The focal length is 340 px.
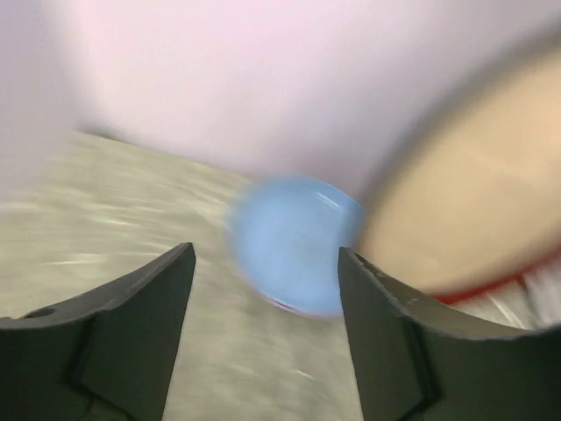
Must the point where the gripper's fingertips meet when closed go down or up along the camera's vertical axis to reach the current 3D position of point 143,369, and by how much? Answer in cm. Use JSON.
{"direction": "down", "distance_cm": 2.6}

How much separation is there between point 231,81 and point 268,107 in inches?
2.36

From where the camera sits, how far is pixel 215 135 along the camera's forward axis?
0.54 metres

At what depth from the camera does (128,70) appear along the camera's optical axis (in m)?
0.49

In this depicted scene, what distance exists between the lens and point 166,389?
11.5cm

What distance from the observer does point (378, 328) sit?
0.09 m

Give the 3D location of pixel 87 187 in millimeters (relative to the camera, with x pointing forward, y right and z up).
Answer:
(477, -269, 36)

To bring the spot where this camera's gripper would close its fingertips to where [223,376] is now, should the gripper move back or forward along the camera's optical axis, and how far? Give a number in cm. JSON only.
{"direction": "forward", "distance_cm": 19.7}

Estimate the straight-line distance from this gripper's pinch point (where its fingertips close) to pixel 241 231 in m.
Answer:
0.28

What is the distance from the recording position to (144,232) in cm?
44.3

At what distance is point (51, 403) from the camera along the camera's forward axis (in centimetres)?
6.2

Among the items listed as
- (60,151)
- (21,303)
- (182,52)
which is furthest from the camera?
(60,151)

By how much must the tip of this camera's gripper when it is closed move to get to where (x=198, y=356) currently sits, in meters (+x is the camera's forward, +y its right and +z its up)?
(0.206, -0.078, -0.132)

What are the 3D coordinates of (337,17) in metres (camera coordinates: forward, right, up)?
(0.372, 0.063, 0.213)

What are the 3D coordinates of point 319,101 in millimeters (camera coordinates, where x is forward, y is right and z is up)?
(450, 53, 146)

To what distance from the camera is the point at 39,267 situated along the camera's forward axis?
1.290ft

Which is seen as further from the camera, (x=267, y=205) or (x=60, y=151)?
(x=60, y=151)

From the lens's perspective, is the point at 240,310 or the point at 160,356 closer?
the point at 160,356

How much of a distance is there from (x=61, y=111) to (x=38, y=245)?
20.6cm

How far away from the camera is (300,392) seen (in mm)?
347

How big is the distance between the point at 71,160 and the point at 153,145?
0.13 meters

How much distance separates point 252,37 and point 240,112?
0.358 feet

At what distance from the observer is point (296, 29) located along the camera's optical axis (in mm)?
391

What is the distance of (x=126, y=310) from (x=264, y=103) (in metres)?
0.42

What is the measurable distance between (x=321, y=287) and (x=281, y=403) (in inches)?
5.22

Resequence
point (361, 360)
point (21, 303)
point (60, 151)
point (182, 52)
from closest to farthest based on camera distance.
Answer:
point (361, 360), point (21, 303), point (182, 52), point (60, 151)

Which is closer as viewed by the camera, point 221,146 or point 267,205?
point 267,205
